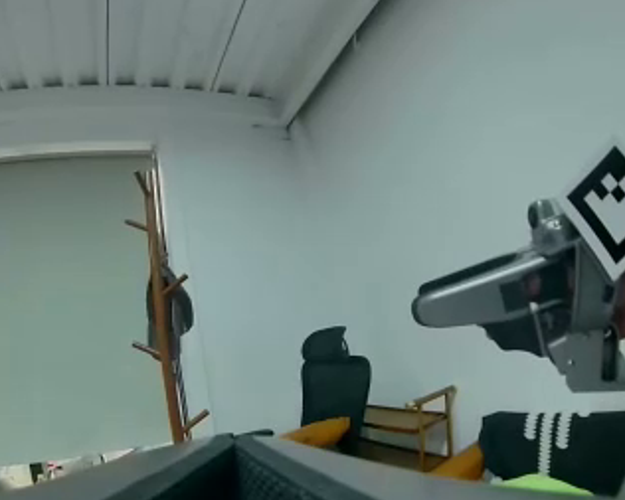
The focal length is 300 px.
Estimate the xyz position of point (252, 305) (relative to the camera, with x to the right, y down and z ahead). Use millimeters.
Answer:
(-367, 344, 1814)

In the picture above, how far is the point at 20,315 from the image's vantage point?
1191mm

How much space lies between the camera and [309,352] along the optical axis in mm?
1584

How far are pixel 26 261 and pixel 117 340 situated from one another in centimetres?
78.7

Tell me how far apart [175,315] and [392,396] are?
1498 millimetres

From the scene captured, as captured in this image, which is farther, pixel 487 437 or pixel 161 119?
pixel 161 119

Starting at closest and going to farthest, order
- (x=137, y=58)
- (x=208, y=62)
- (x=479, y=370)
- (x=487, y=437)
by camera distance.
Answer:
(x=487, y=437), (x=479, y=370), (x=137, y=58), (x=208, y=62)

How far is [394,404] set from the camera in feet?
5.708

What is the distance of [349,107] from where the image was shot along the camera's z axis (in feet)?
6.796

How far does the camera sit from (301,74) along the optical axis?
2086 millimetres

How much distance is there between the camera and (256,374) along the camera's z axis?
1.674 m

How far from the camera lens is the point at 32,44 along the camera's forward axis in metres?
1.115

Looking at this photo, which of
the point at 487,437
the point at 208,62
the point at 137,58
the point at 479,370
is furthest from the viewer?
the point at 208,62

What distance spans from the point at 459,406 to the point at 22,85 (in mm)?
3308

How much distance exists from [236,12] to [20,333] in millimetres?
2350

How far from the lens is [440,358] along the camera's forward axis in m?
1.568

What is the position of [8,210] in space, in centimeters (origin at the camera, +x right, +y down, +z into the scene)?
(-191.0, -32.6, 130.7)

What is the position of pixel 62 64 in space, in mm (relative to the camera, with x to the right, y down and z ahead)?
(-1490, -1276, 1343)

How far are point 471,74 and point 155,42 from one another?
5.921 ft

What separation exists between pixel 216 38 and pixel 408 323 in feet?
6.926

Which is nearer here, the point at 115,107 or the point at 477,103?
the point at 477,103

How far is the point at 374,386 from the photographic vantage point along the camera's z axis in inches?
73.14

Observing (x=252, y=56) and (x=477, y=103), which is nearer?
(x=477, y=103)
